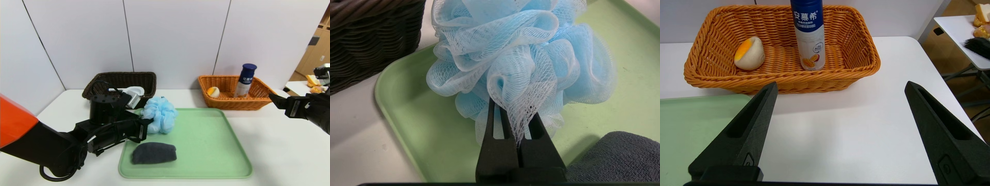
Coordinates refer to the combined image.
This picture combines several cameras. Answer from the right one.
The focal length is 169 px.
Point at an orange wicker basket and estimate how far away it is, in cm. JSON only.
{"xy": [855, 69], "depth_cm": 26.7}
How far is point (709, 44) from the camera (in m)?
0.29
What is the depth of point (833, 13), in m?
0.37
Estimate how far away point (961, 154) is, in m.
0.07
